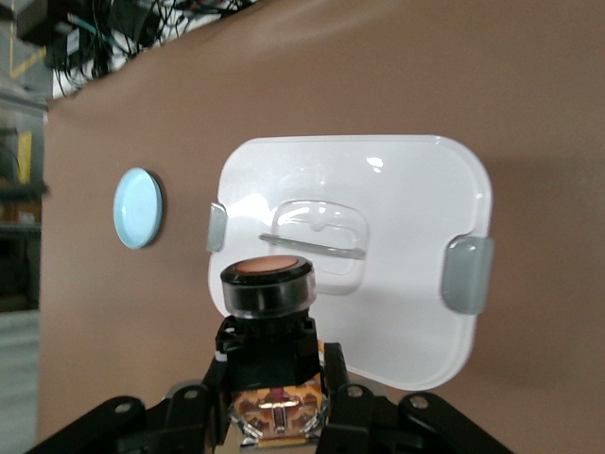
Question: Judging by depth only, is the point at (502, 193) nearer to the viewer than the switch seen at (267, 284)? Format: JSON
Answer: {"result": false}

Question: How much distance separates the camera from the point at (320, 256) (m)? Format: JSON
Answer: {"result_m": 0.390}

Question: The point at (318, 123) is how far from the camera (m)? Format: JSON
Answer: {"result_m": 0.585}

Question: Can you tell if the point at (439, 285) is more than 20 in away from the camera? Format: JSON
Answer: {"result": false}

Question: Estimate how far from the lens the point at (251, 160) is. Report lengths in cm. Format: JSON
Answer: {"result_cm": 45.0}

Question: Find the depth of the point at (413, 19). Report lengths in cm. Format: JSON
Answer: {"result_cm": 50.3}

